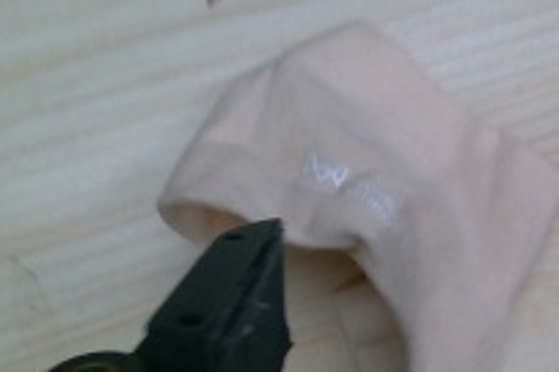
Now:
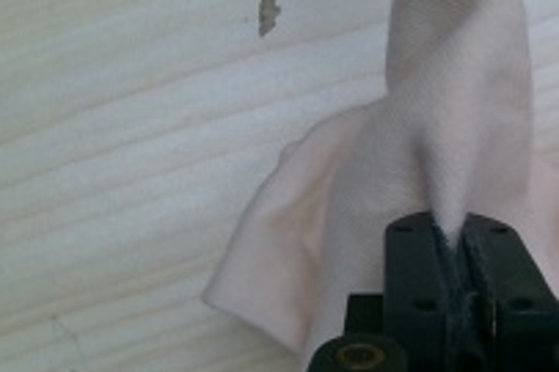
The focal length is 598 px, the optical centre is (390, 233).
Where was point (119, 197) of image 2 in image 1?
[77, 147]
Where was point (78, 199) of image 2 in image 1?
[37, 150]
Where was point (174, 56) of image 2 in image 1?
[128, 22]
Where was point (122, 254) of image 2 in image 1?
[80, 199]
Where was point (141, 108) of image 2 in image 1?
[97, 68]
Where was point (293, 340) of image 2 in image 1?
hidden
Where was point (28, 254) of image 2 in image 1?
out of view
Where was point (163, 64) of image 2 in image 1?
[118, 29]
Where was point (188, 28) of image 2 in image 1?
out of view
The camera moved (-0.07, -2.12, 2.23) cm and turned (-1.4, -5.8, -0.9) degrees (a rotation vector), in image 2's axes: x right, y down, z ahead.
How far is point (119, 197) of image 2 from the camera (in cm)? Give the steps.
Same point in image 1: (77, 147)
Lens distortion: small
Without the rotation = (77, 147) rotated by (1.4, 5.8, 0.9) degrees = (151, 132)
Parallax in y = 132 - 197 = -65 px
Pixels from centre = 132 - 233 = -101 px
Depth = (focal length * move down - pixels from centre * move ahead) / parallax = (598 * (-2.12) - (-101) * 2.23) / (-65) = (-1267.76 - (-225.23)) / (-65) = -1042.53 / (-65) = 16.0 cm
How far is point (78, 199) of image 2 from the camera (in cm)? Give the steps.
Same point in image 1: (37, 150)
Lens distortion: small
Without the rotation = (37, 150) rotated by (1.4, 5.8, 0.9) degrees = (115, 135)
Parallax in y = 135 - 199 = -64 px
Pixels from centre = 135 - 233 = -98 px
Depth = (focal length * move down - pixels from centre * move ahead) / parallax = (598 * (-2.12) - (-98) * 2.23) / (-64) = (-1267.76 - (-218.54)) / (-64) = -1049.22 / (-64) = 16.4 cm
